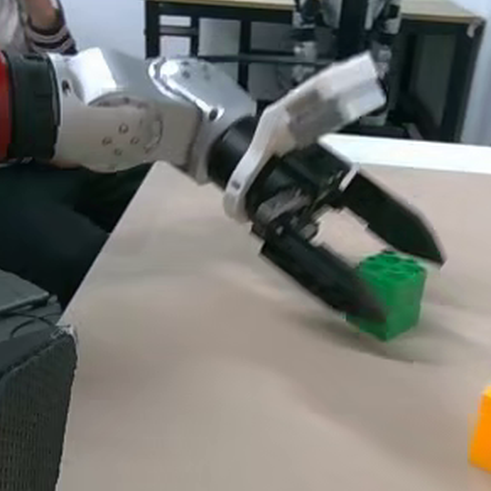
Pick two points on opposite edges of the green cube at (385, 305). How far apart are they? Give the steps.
Real size ~ 4.9 cm
Edges: (379, 338), (397, 253)
Size in pixels = sqrt((397 - 379)**2 + (338 - 253)**2) = 87 px
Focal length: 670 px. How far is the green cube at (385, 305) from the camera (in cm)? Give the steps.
Distance from the camera = focal length * real size / size in pixels = 670 * 4.9 / 87 = 37.7 cm
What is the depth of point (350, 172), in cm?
40.7
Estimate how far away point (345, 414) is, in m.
0.313
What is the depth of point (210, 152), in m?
0.410
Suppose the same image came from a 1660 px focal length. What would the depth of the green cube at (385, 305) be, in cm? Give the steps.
Distance from the camera = focal length * real size / size in pixels = 1660 * 4.9 / 87 = 93.5 cm
